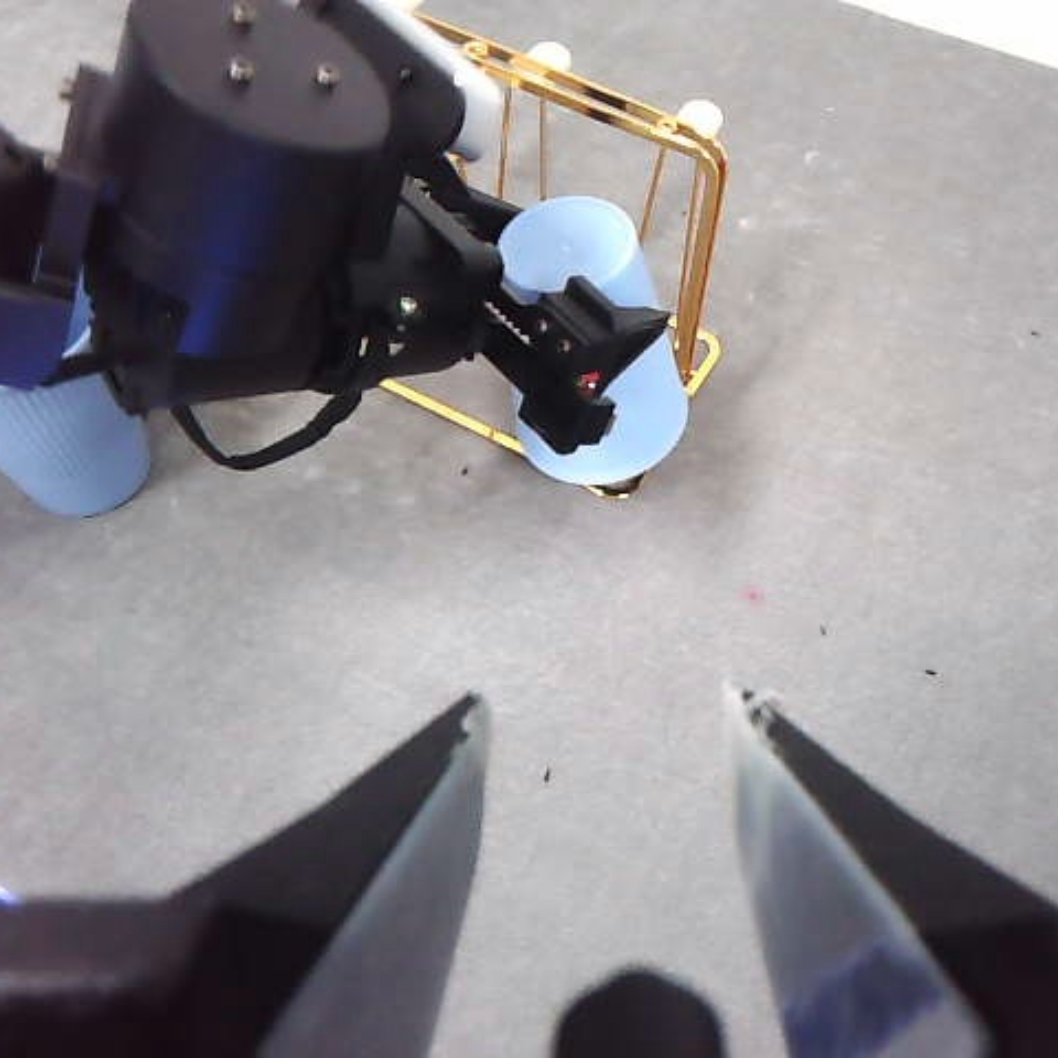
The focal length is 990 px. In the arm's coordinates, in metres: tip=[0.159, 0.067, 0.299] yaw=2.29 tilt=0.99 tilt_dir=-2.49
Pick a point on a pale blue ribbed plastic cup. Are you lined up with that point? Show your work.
Pale blue ribbed plastic cup: at (567, 236)
Going straight down, the gripper lands at: (534, 1040)
Offset right in the picture ≈ -0.008 m, ignoring height (the point only appears right of the landing spot because of the viewpoint)
Offset up in the picture ≈ 0.258 m
Picture right, in the arm's axes = (cos(yaw), sin(yaw)) = (cos(2.29), sin(2.29)) = (-0.659, 0.752)
Picture up, in the arm's axes = (-sin(yaw), cos(yaw)) = (-0.752, -0.659)
Move = offset right × picture right + offset up × picture up = -0.008 × (-0.659, 0.752) + 0.258 × (-0.752, -0.659) = (-0.189, -0.176) m
Goal = tip + move = (0.159, 0.067) + (-0.189, -0.176) = (-0.030, -0.109) m
Distance to move = √((-0.189)² + (-0.176)²) = 0.258 m
Lined up (within 0.02 m)? 0.258 ≥ 0.02, so no
